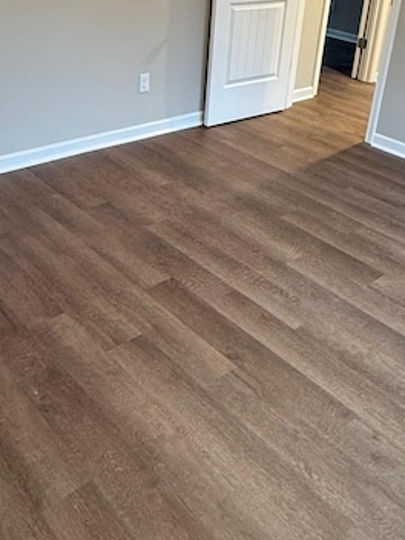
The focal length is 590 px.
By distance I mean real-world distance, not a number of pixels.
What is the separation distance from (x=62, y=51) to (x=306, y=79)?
225cm

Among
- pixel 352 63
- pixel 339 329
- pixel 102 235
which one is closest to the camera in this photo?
pixel 339 329

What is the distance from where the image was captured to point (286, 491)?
1.76 meters

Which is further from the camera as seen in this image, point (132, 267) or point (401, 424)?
point (132, 267)

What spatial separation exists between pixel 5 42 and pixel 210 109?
150 cm

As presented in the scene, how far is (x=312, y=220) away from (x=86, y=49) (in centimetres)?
158

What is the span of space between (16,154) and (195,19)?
1.43 m

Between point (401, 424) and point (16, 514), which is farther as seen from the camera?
point (401, 424)

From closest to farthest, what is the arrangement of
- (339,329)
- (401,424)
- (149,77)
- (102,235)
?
(401,424) → (339,329) → (102,235) → (149,77)

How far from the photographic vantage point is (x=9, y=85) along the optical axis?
3001mm

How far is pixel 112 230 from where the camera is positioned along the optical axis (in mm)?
2800

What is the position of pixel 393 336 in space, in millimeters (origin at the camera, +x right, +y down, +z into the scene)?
(729, 230, 2319)

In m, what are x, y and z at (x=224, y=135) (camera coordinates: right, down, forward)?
(0.15, -0.93, 3.91)

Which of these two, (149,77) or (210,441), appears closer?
(210,441)

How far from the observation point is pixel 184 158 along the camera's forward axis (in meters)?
3.54

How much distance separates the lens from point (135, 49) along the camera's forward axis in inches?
134

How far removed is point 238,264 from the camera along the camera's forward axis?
265 centimetres

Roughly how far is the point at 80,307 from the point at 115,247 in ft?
1.43

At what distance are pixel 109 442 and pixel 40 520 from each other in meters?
0.28

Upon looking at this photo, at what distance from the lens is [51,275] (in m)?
2.49

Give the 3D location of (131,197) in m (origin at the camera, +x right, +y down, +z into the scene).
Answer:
(-0.37, -0.40, 3.09)

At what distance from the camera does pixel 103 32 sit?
10.5 feet

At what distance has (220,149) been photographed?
3.71m
